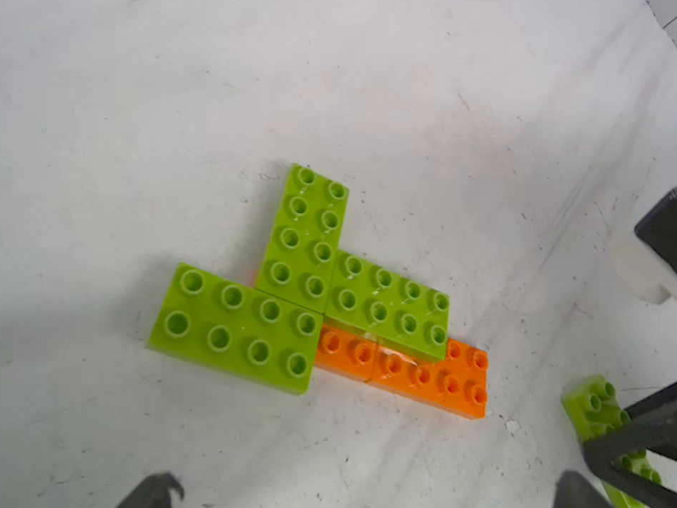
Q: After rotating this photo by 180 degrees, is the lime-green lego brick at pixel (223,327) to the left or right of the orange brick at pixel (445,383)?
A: Right
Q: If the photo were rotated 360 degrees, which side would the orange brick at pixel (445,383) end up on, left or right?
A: Right
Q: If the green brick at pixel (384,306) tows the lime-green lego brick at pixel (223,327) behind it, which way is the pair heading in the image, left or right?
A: Right
